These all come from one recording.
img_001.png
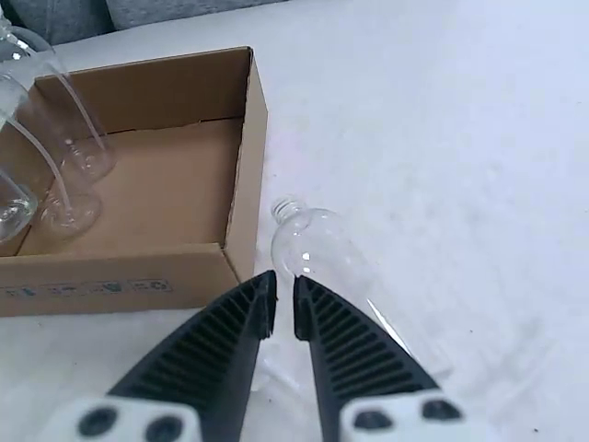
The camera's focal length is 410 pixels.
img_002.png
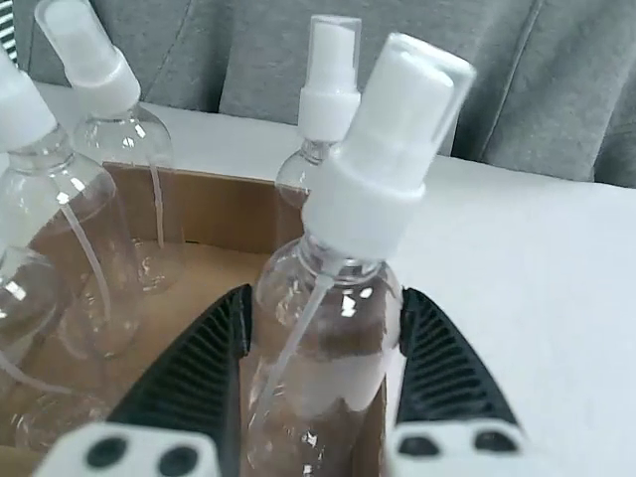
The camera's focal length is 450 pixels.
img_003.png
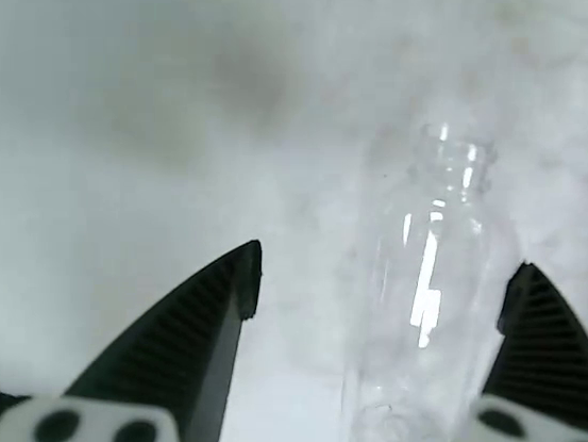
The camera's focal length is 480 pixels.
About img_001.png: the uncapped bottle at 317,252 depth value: 233 millimetres
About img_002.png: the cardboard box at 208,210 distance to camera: 274 millimetres
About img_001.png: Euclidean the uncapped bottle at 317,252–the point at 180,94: 153 millimetres
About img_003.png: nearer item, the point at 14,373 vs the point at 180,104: The point at 180,104
